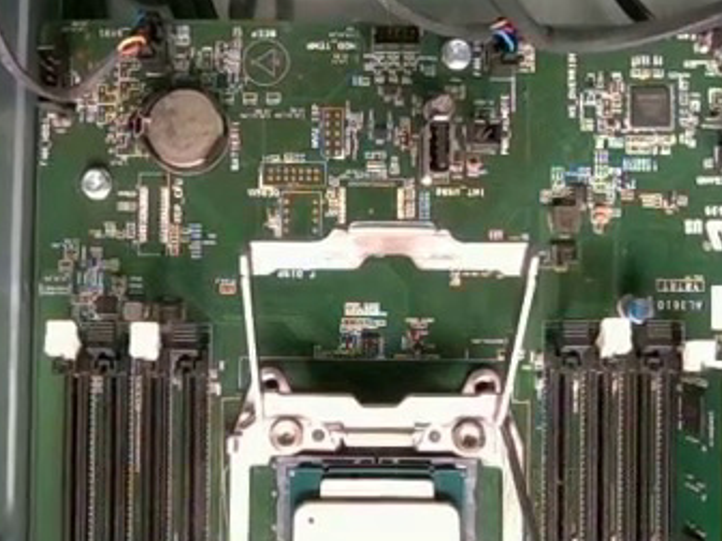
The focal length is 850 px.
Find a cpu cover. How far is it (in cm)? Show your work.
Location: (390, 252)
Edge pixels: (250, 249), (525, 251)
Size in the image = √((525 - 250)² + (251 - 249)²) = 275 px
Physical size ≈ 7.1 cm
Distance from the camera = focal length · physical size / size in the image = 850 · 7.1 / 275 = 21.9 cm
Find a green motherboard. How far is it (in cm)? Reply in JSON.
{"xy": [368, 129], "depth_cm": 22.4}
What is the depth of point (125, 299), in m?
0.223
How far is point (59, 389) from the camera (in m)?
0.220
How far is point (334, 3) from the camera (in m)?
0.241
